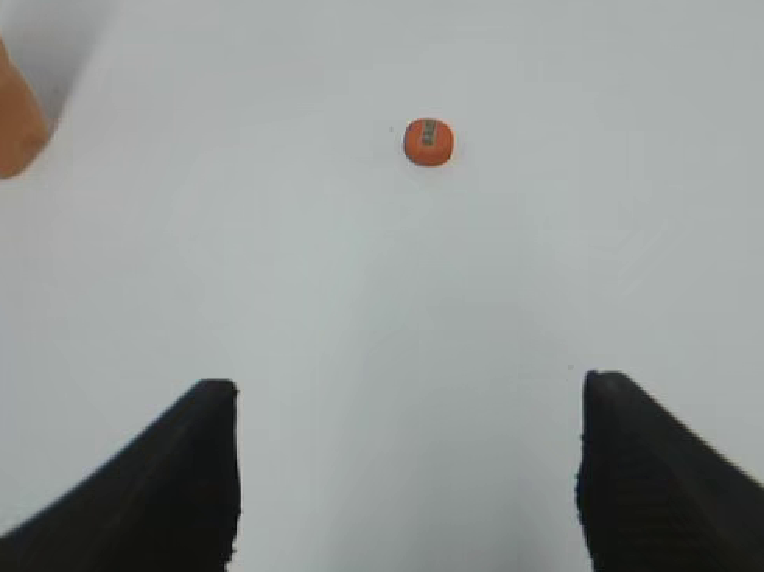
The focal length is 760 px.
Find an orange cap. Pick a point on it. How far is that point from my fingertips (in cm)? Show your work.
Where the fingertips would meet: pixel (414, 436), depth ≈ 12.1 cm
Orange cap: pixel (427, 137), depth ≈ 43.6 cm
Forward = object depth − fingertip depth = 43.6 − 12.1 = 31.5 cm
Right of the fingertips ≈ 0.4 cm
Down from the fingertips ≈ -10.5 cm
Distance = √(forward² + right² + down²) = √(31.5² + 0.4² + (-10.5)²) = 33.2 cm
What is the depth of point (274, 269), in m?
0.395
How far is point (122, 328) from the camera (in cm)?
36.8
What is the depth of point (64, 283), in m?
0.380
